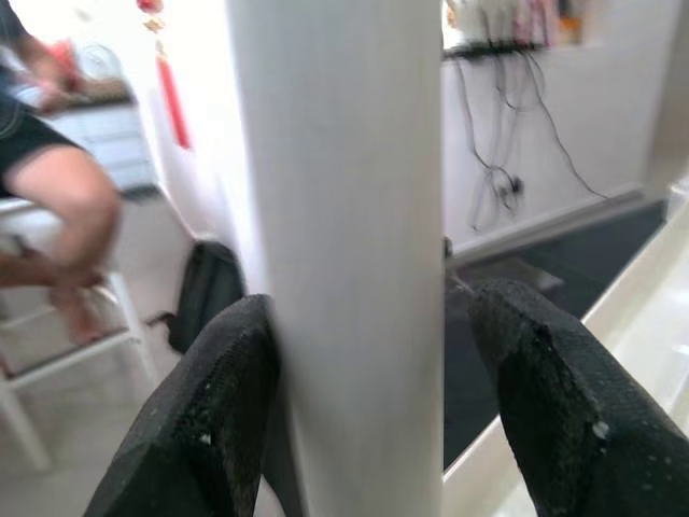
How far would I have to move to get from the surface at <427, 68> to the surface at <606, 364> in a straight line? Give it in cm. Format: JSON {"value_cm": 5.7}
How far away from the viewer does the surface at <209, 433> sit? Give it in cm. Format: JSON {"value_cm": 6.1}
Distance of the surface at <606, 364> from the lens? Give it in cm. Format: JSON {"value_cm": 6.4}
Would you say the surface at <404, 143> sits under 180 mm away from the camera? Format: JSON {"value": true}
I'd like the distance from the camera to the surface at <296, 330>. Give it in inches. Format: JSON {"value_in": 3.4}
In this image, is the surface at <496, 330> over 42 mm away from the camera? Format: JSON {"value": true}
